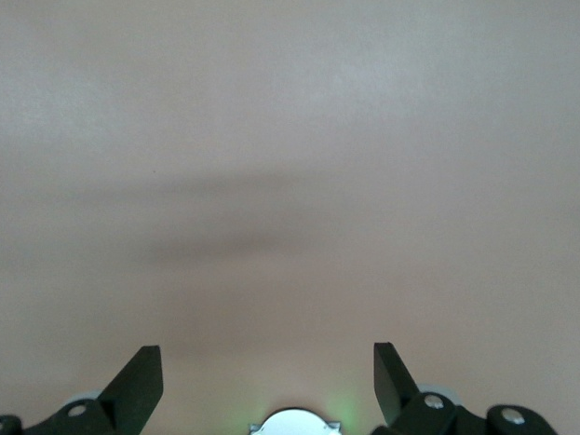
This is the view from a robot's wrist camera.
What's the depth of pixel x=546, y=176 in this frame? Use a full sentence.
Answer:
Pixel x=546, y=176 appears at a camera distance of 23in.
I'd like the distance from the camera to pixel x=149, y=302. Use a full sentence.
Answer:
The distance from the camera to pixel x=149, y=302 is 26in.
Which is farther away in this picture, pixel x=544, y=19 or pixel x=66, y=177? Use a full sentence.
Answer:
Checking pixel x=544, y=19 against pixel x=66, y=177, the farther from the camera turns out to be pixel x=66, y=177.
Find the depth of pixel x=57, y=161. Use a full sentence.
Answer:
In this image, the depth of pixel x=57, y=161 is roughly 24in.
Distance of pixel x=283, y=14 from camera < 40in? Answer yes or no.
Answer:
Yes
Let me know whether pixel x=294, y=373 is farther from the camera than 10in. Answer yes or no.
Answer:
Yes
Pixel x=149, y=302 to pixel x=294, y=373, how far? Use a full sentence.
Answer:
Pixel x=149, y=302 and pixel x=294, y=373 sit about 12in from each other.
